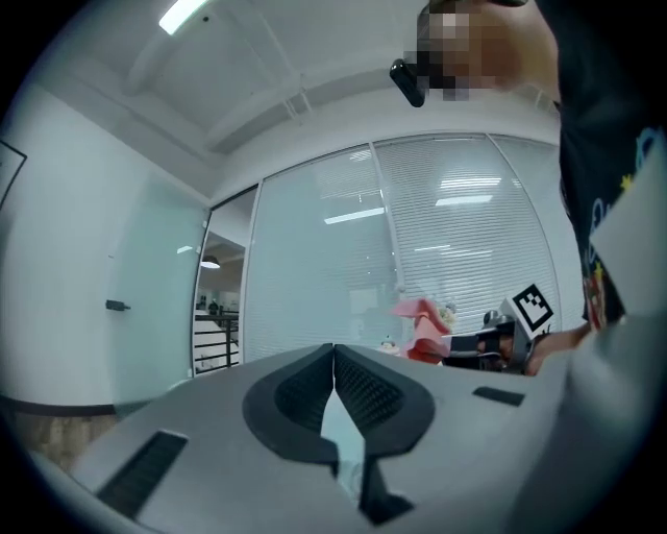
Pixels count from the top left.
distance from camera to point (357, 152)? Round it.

roughly 1.09 meters

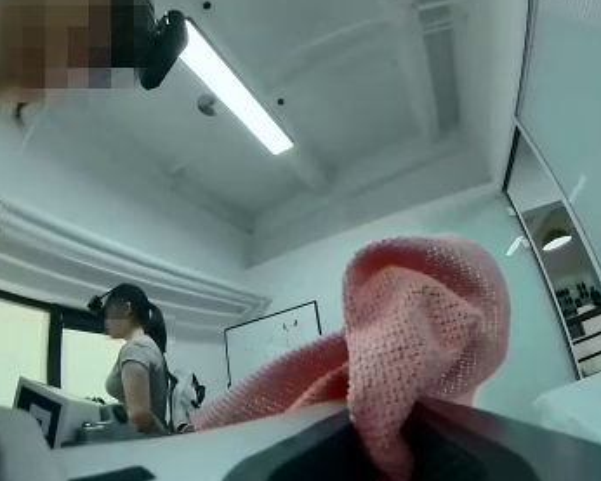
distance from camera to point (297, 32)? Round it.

roughly 1.89 meters

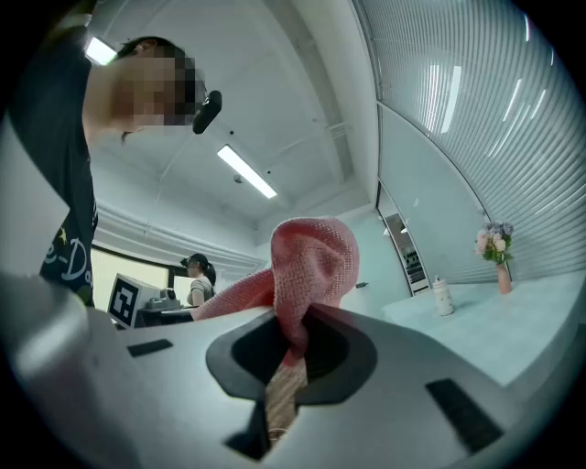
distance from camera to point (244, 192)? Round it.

roughly 2.79 meters

